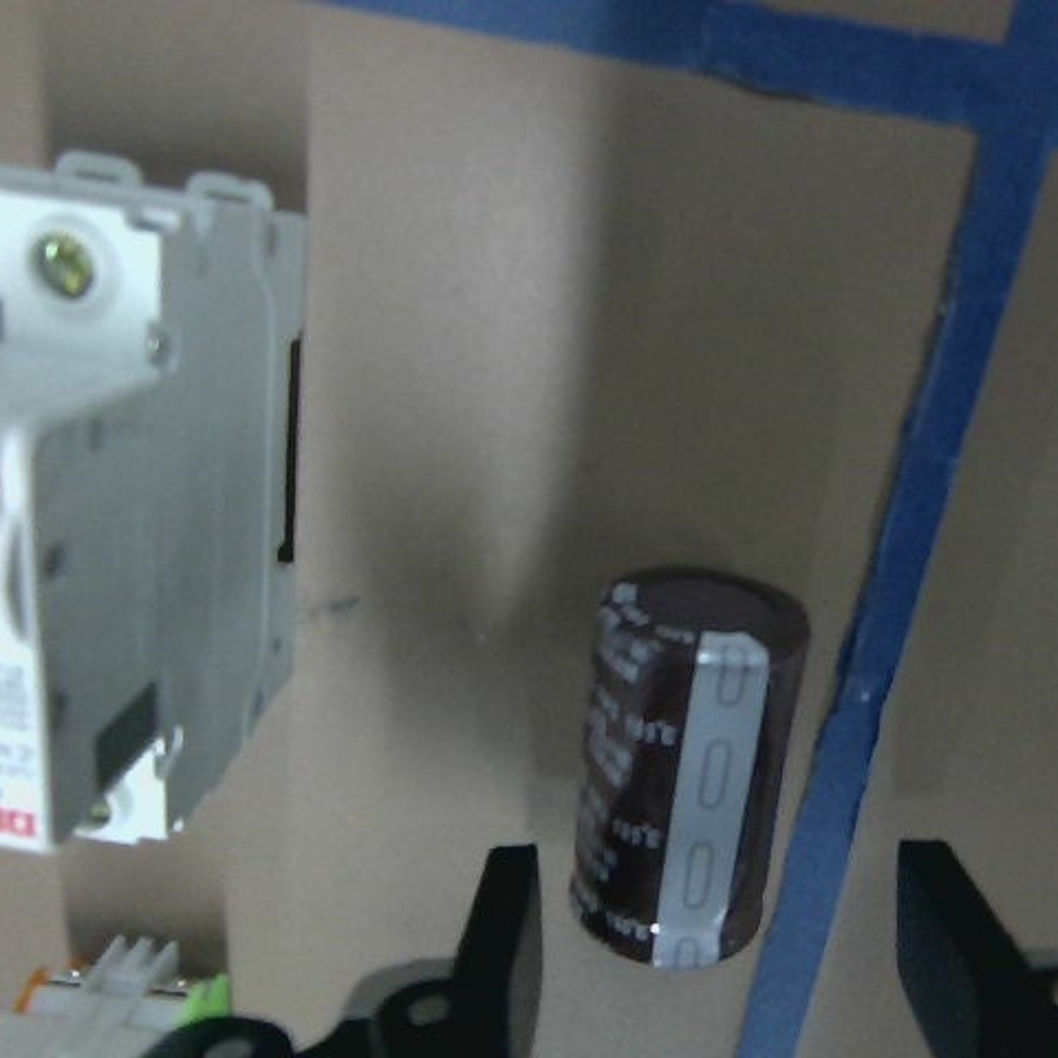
- Which way across the photo must the capacitor be dragged so that it reaches the white circuit breaker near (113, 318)? Answer right or left.
- Left
- Which vertical direction in the image is the white circuit breaker from the capacitor? Answer up or down.
- Up
- From this view, does the capacitor appear narrower than 4 cm?
- Yes
